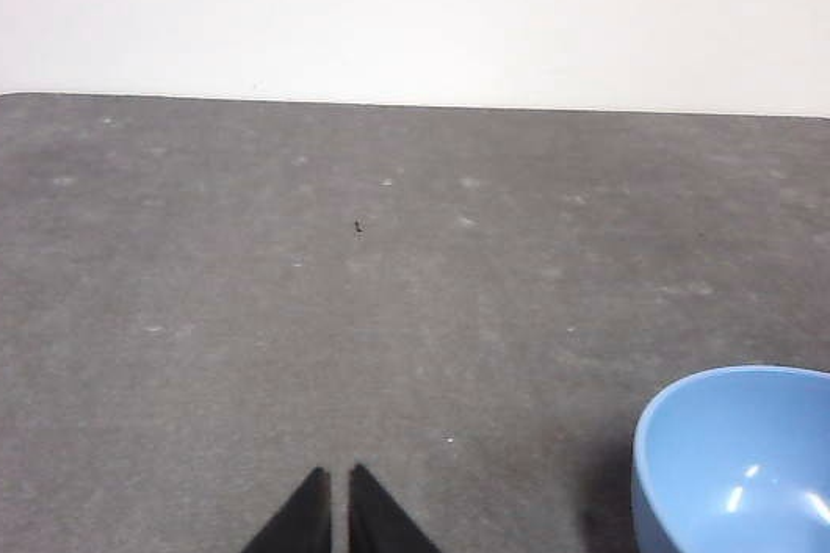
Prompt: In order to align with the blue bowl at x=746, y=513, should the arm translate left or right?
A: left
B: right
Response: B

Prompt: Compute the distance along the gripper's forward axis from the finger tips to the blue bowl at x=746, y=513.
A: 22 cm
B: 12 cm
Response: B

Prompt: need the TCP aimed at the blue bowl at x=746, y=513, camera frame up or down?
A: down
B: up
Response: A

